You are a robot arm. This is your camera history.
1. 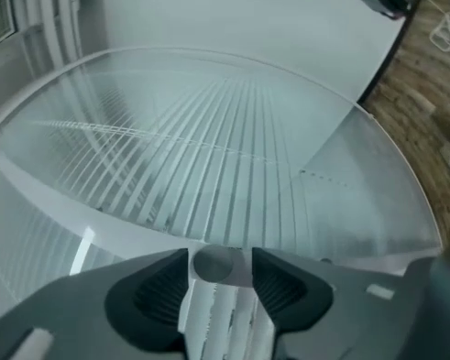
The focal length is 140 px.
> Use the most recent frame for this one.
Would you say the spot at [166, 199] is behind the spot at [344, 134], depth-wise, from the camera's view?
no
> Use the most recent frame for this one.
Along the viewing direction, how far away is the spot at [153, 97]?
~29.0 cm
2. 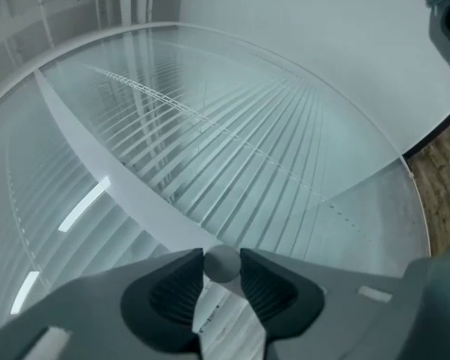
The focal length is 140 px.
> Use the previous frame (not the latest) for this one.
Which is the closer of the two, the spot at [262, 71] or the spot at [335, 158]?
the spot at [335, 158]
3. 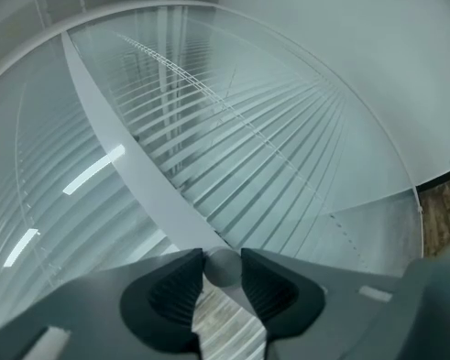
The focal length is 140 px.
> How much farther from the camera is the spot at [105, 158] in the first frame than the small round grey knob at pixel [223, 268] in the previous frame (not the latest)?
7.9 cm
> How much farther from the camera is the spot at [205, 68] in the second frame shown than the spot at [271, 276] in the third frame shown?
27.2 cm
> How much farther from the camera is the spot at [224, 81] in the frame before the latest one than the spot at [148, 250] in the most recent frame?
20.8 cm
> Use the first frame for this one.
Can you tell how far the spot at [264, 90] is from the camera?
~41.1 cm
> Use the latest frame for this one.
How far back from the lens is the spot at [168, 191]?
~10.3 cm
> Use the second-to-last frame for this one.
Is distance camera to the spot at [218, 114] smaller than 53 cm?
yes
